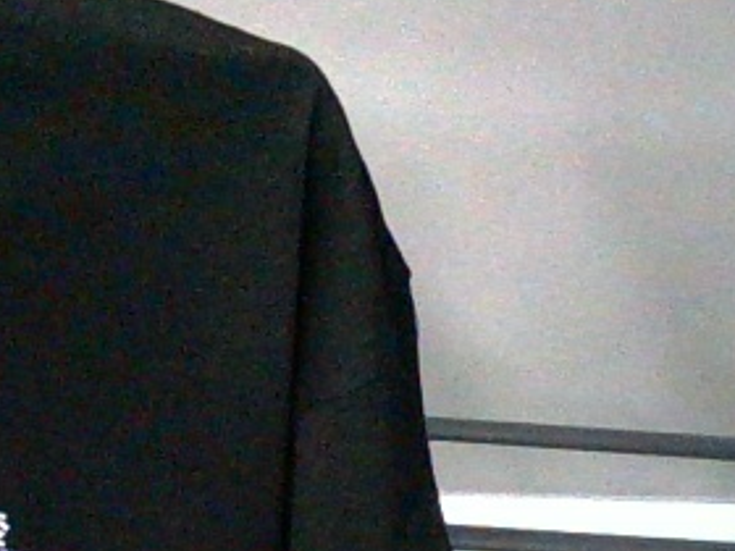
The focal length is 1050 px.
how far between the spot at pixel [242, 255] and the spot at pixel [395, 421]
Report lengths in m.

0.079 m

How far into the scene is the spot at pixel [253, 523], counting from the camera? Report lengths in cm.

34.2 cm

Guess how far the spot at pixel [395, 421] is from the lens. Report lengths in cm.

34.5 cm

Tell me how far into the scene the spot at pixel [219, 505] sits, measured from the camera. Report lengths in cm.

33.6 cm

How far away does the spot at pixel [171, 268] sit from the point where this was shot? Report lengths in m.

0.305 m

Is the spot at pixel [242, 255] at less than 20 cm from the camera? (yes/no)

no

